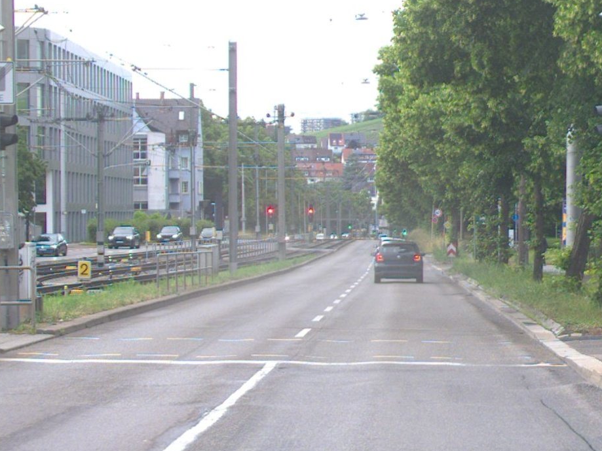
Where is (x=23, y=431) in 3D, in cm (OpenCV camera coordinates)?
(-206, 152, 1678)

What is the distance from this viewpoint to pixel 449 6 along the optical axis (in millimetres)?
38636

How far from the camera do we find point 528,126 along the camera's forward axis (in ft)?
193

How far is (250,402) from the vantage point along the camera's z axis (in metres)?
19.7

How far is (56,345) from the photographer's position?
2882 cm

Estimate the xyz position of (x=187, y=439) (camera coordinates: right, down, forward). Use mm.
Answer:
(-798, 1501, 15879)

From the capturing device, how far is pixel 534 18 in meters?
37.1

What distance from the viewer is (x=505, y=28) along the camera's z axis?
127ft

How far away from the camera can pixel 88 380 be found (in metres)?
22.3

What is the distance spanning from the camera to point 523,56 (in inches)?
1638

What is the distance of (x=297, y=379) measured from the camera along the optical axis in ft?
74.0
